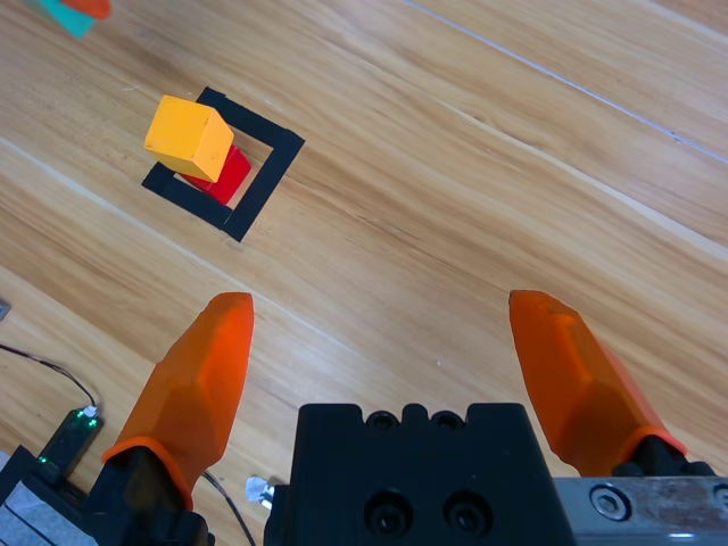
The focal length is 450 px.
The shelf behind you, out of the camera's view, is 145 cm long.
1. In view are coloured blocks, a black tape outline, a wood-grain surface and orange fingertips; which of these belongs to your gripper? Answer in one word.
Fingertips
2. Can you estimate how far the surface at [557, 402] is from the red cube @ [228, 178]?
303 mm
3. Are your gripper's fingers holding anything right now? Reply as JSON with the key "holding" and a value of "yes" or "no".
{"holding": "no"}
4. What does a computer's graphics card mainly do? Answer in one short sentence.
It renders the images and video that are shown on the screen.
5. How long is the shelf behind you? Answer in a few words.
145 cm long
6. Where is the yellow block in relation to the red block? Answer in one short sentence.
The yellow block is on top of the red block.
